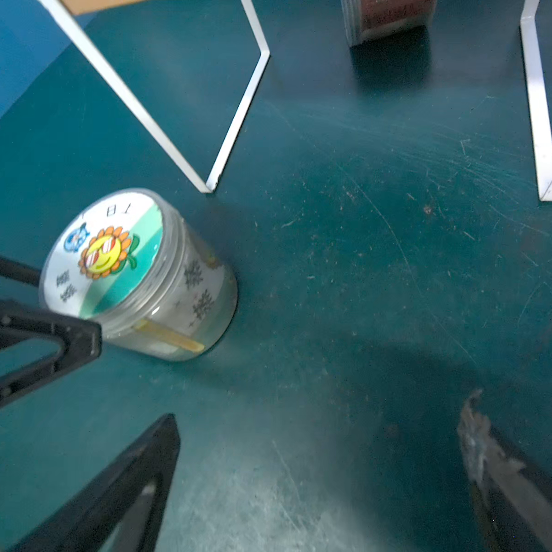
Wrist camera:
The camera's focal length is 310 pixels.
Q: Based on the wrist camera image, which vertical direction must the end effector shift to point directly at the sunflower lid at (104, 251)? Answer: up
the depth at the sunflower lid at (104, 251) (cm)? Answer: about 18.6 cm
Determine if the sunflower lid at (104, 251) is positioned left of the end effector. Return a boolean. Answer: true
